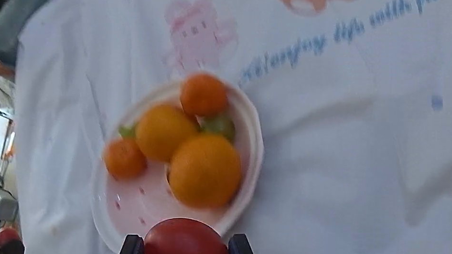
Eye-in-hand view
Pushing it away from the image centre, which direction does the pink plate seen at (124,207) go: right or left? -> left
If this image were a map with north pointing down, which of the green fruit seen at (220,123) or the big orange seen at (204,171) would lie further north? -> the big orange
